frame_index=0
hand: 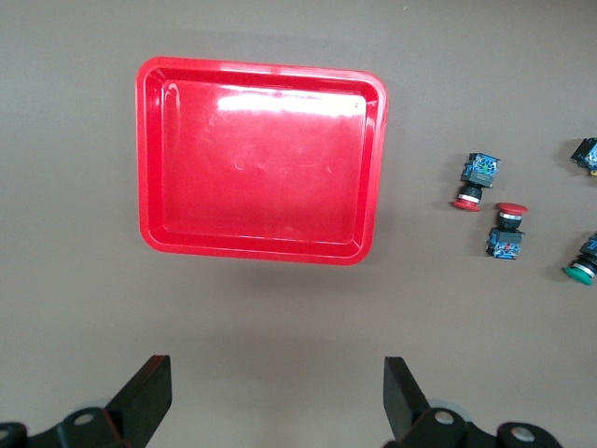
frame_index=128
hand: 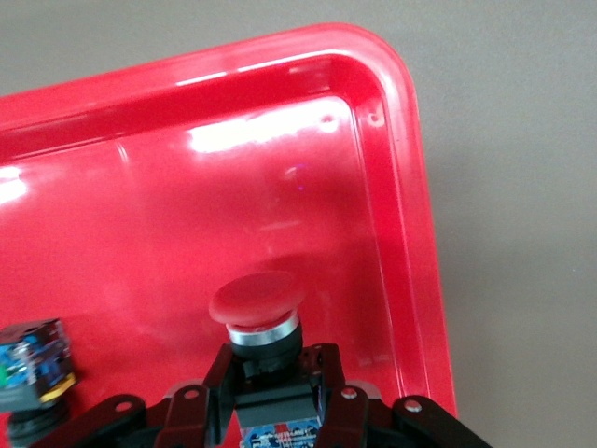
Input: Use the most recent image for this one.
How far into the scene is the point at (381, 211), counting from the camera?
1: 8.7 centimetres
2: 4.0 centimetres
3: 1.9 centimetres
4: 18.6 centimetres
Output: 4
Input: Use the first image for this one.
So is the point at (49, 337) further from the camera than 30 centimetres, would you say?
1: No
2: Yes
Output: 2
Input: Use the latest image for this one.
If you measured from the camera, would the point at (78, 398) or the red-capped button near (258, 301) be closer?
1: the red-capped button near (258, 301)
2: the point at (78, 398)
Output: 1
